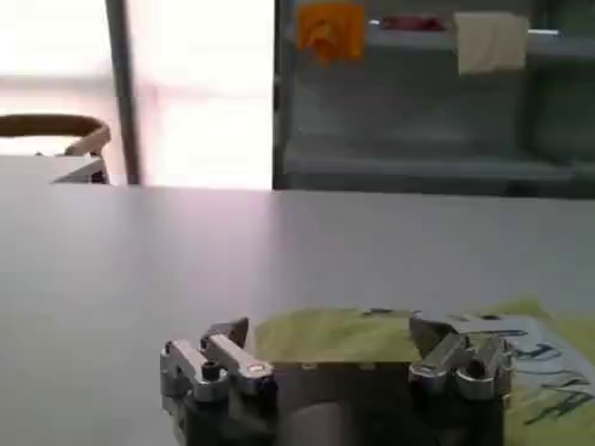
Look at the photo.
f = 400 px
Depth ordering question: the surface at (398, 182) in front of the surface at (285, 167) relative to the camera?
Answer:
No
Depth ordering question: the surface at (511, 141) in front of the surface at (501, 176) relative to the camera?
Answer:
No
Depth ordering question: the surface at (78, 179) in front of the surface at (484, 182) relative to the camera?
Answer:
Yes
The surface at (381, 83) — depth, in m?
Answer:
1.45
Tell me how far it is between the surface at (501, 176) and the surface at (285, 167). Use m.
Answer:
0.65
